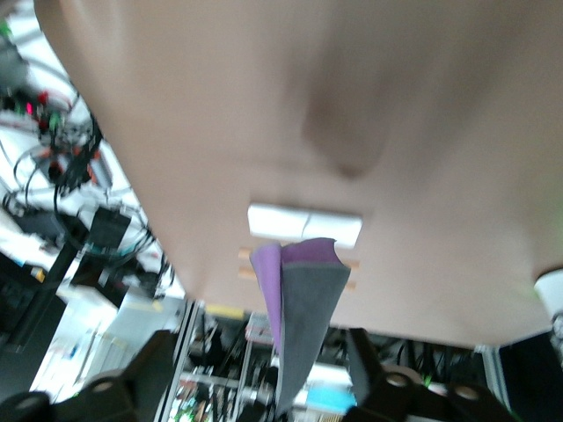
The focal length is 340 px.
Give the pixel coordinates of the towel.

(309, 298)

